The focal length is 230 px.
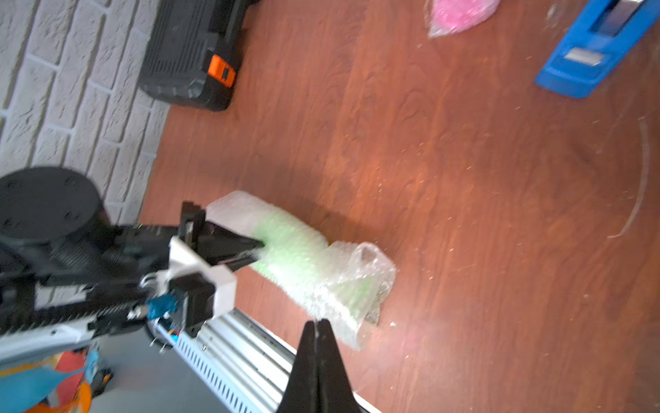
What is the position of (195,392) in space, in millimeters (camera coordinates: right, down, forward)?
(-241, 344, 450)

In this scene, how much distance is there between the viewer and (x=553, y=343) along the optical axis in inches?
9.18

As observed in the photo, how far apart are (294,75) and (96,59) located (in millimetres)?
492

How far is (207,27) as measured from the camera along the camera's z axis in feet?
1.509

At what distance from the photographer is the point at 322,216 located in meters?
0.367

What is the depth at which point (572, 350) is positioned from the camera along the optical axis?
8.91 inches

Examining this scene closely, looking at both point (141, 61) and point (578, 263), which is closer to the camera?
point (578, 263)

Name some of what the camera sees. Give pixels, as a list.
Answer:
- blue tape dispenser (599,53)

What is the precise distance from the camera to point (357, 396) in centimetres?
31.3

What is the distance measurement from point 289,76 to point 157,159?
0.429 meters

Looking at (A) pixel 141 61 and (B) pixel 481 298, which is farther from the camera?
(A) pixel 141 61

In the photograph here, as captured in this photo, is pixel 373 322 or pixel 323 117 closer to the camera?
pixel 373 322

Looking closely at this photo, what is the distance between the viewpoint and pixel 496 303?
0.257 m

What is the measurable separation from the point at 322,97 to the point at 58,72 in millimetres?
587

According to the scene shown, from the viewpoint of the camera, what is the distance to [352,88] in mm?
372

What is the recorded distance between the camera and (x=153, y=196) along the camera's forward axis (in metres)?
0.600

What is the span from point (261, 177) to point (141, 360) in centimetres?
50.3

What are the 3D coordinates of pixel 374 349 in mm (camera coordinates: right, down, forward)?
(74, 183, 310)
